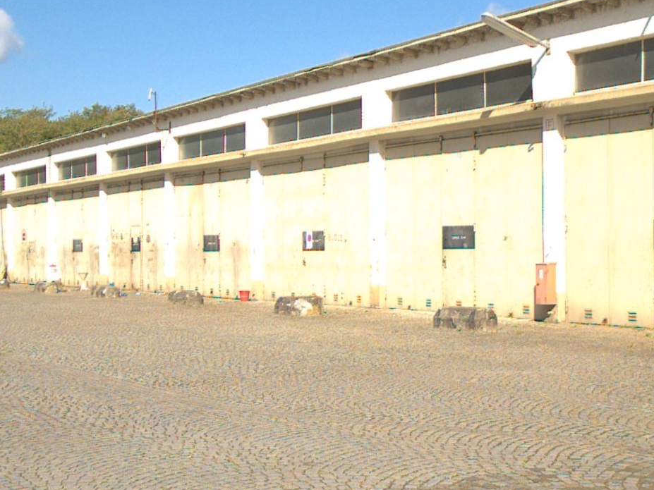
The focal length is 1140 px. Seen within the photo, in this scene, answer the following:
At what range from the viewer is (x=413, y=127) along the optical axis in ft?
80.6

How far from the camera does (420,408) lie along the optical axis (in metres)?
11.2

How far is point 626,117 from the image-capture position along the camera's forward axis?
19.8 meters

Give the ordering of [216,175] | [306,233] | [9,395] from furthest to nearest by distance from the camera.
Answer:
[216,175] → [306,233] → [9,395]

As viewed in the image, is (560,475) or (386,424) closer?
(560,475)

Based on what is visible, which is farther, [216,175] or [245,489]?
[216,175]

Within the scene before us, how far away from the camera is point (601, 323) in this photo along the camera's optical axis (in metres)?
20.4

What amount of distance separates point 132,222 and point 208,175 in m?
6.27

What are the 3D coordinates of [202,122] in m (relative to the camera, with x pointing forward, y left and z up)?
(34.49, 3.76, 3.53)

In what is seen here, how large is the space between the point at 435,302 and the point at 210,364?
9.61m

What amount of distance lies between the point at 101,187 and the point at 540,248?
23.7 metres

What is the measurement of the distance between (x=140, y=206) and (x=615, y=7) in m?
22.7

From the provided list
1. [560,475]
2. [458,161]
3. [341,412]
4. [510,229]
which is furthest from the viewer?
[458,161]

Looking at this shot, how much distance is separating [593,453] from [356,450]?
1816mm

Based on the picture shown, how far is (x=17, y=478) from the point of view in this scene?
26.2 ft

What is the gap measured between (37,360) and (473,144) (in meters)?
10.2

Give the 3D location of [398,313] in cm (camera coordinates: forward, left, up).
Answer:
(2503, -157, -144)

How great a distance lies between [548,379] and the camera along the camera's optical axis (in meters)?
13.4

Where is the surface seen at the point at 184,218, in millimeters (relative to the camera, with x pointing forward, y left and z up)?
(35987, 4481, 795)

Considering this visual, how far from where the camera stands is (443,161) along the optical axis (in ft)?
80.2

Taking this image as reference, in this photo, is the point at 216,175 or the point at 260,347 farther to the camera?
the point at 216,175

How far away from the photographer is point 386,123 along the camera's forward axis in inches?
1025

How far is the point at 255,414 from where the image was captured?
11211 millimetres
